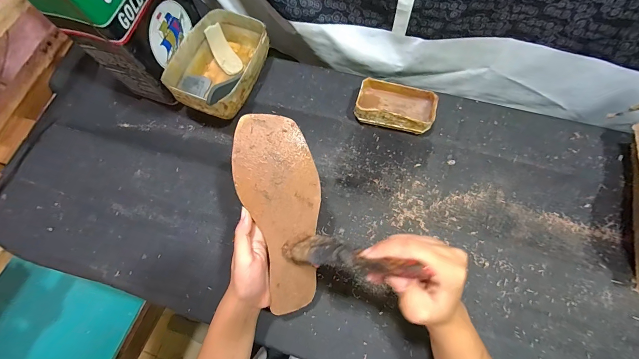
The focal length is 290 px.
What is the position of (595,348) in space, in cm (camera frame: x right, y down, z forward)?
(35.8, 21.9, 38.1)

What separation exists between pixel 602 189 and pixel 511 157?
145 millimetres

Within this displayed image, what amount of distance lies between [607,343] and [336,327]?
0.352m

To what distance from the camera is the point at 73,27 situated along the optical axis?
0.380m

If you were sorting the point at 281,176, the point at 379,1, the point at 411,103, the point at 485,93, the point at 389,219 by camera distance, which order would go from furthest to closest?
the point at 485,93
the point at 379,1
the point at 411,103
the point at 389,219
the point at 281,176

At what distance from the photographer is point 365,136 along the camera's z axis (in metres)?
0.514

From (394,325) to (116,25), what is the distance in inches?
21.21

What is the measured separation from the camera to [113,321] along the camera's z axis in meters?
0.657

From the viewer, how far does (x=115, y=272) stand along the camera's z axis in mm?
441

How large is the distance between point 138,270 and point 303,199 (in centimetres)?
30.2

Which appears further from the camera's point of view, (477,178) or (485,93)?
(485,93)

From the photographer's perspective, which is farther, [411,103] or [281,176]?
[411,103]

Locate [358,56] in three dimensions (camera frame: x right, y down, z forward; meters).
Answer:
(0.093, -0.292, 0.701)

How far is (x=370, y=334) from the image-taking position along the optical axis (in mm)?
399

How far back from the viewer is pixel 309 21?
24.90 inches

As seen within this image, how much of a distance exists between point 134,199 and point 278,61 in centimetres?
34.8

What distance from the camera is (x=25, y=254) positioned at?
0.454 m

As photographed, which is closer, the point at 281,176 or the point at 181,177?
the point at 281,176

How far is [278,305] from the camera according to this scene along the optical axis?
1.172 feet

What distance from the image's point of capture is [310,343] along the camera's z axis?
40.0 centimetres

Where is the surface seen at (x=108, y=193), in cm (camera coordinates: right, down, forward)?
(-34.9, 2.4, 48.7)

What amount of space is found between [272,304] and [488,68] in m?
0.699

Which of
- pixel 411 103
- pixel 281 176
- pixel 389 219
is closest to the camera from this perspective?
pixel 281 176
